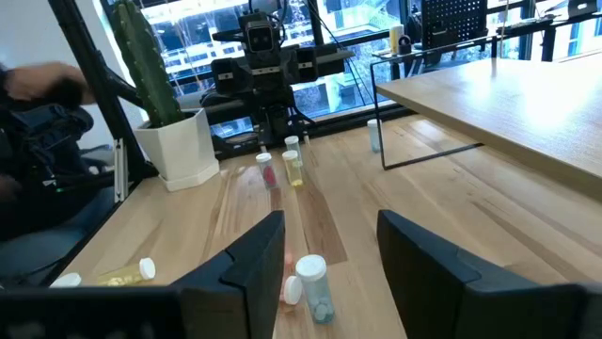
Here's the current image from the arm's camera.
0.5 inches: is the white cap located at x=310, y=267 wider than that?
yes
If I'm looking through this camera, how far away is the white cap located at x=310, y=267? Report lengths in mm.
261 millimetres
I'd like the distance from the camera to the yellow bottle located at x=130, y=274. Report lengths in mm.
396 millimetres
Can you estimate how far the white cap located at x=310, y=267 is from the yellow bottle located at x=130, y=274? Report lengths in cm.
27.6 centimetres
